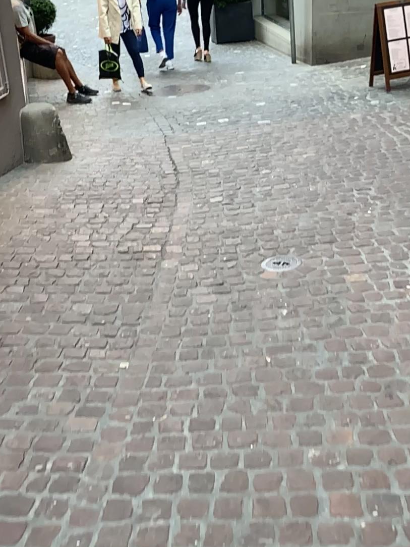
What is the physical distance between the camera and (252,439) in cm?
266

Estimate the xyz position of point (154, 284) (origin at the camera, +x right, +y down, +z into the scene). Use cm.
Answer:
(-25, 5, 394)

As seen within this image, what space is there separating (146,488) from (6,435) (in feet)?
1.93

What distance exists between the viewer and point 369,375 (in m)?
2.98

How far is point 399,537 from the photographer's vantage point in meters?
2.17

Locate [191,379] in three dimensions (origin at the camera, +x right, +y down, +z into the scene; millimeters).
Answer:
(-50, 399, 3066)

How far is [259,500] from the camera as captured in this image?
2.37 meters

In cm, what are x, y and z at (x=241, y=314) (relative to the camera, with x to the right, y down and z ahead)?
(16, 18, 356)

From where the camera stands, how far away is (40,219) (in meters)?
4.87

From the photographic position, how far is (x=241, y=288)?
12.5 ft

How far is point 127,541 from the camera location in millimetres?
2251

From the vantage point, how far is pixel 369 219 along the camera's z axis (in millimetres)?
4526

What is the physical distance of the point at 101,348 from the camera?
3343 millimetres
